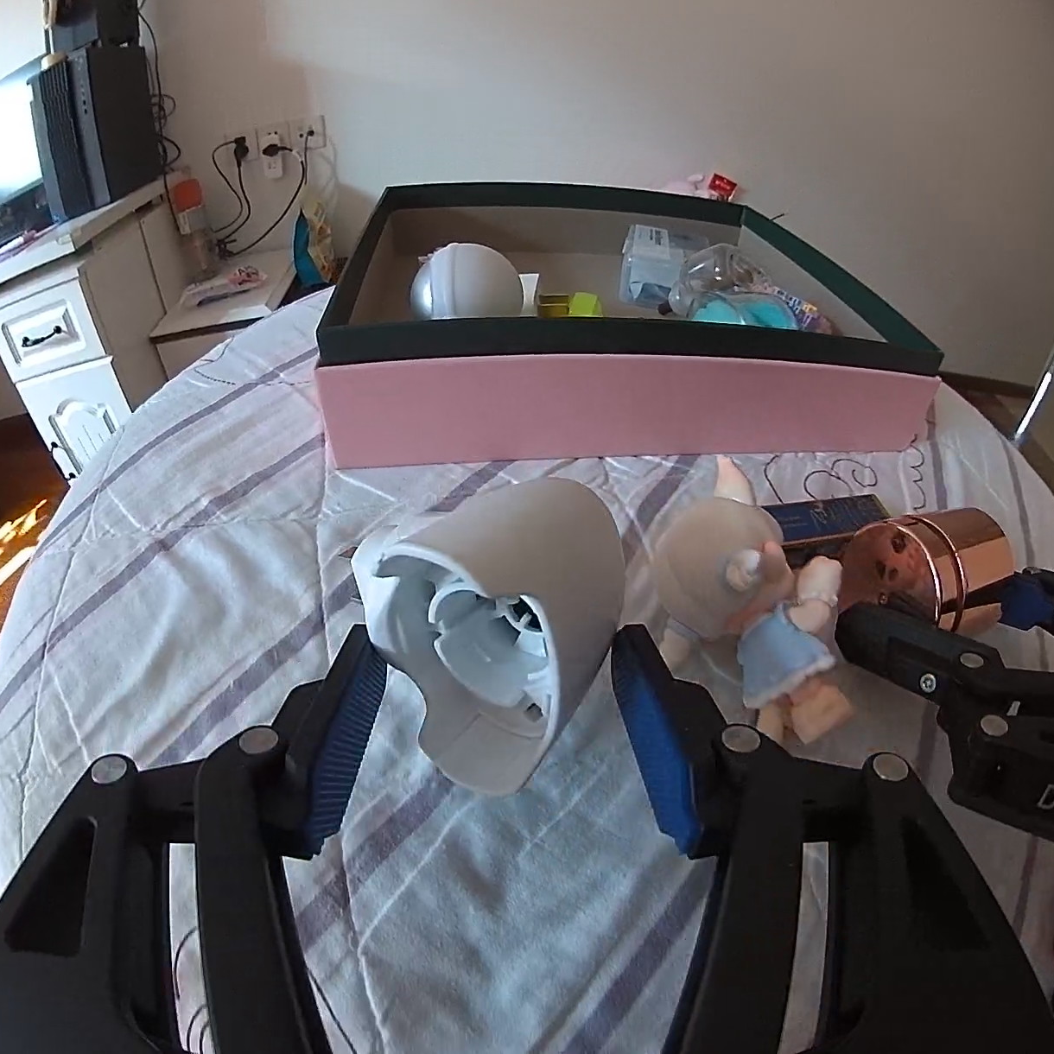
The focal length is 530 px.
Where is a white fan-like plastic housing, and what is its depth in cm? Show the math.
Pixel: (498, 623)
Opposite edges: (405, 674), (623, 599)
Apparent size = sqrt((623 - 405)^2 + (674 - 599)^2) = 231 px
Actual size: about 4.9 cm
Depth = focal length * actual size / apparent size = 530 * 4.9 / 231 = 11.2 cm
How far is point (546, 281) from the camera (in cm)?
32.4
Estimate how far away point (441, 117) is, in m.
1.024
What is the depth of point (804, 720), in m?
0.106
